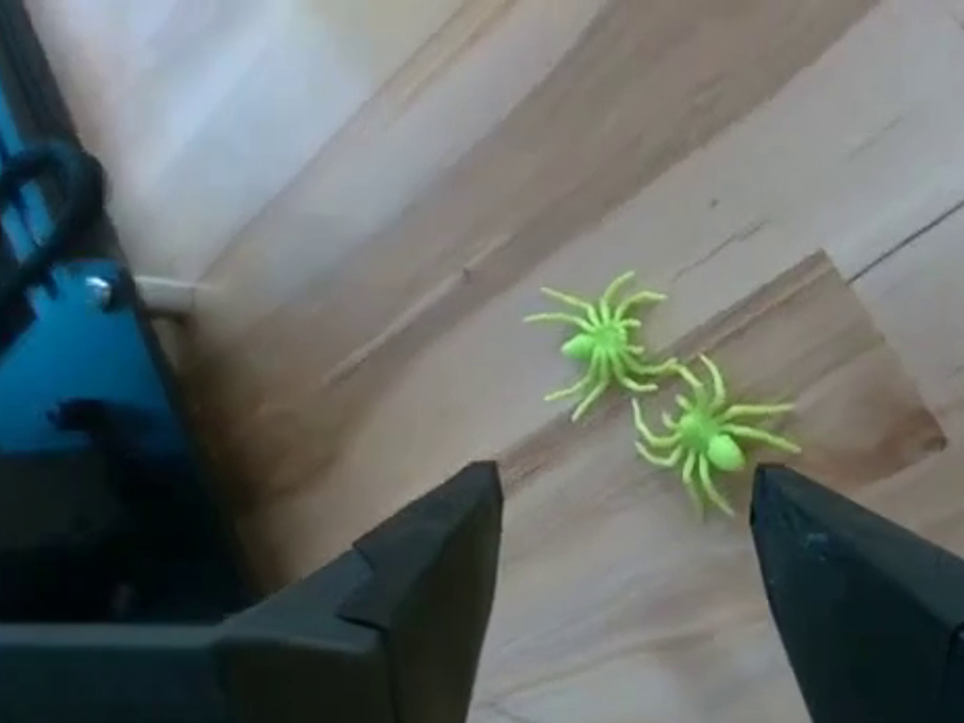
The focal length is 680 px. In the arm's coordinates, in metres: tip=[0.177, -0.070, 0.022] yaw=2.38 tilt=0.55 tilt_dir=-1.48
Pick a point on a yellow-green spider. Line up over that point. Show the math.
Yellow-green spider: at (704, 436)
Going straight down, the gripper lands at: (692, 471)
Offset right in the picture ≈ 0.002 m
Offset up in the picture ≈ 0.008 m
Picture right, in the arm's axes = (cos(yaw), sin(yaw)) = (cos(2.38), sin(2.38)) = (-0.724, 0.690)
Picture up, in the arm's axes = (-sin(yaw), cos(yaw)) = (-0.690, -0.724)
Move = offset right × picture right + offset up × picture up = 0.002 × (-0.724, 0.690) + 0.008 × (-0.690, -0.724) = (-0.007, -0.004) m
Goal = tip + move = (0.177, -0.070) + (-0.007, -0.004) = (0.170, -0.074) m
Length of the move = √((-0.007)² + (-0.004)²) = 0.008 m
Lined up already (within 0.02 m)? 0.008 < 0.02, so yes
